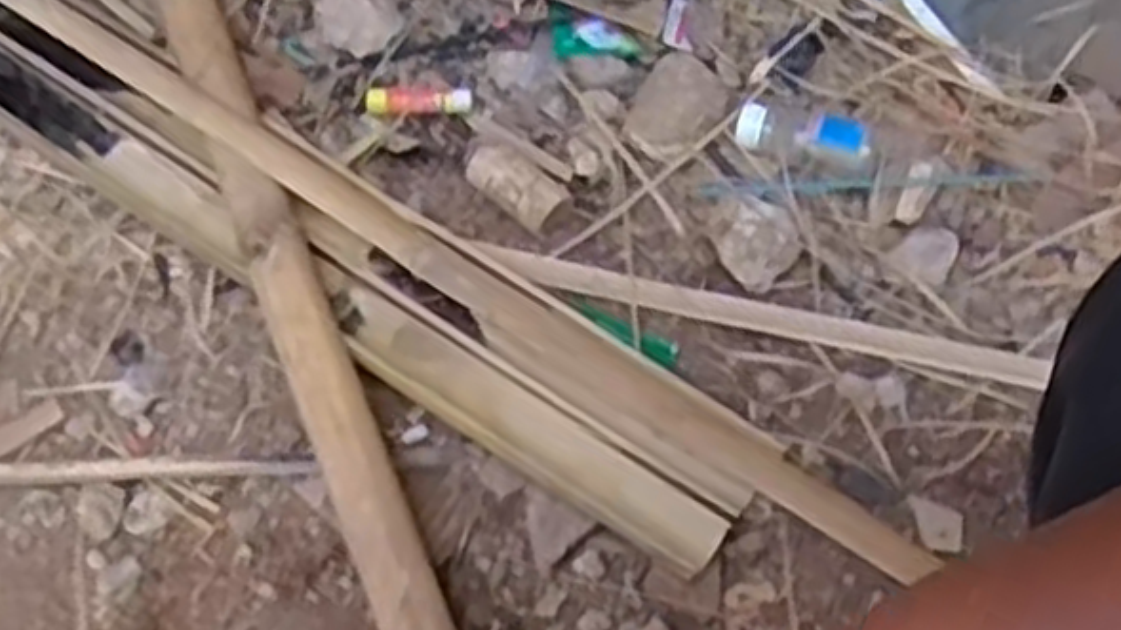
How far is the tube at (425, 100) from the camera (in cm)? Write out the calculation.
Opposite edges: (364, 101), (473, 101)
Physical size ≈ 7.8 cm
Size in the image = 473 - 364 = 109 px
Focal length ≈ 1310 px
Distance = focal length * physical size / size in the image = 1310 * 7.8 / 109 = 93.7 cm
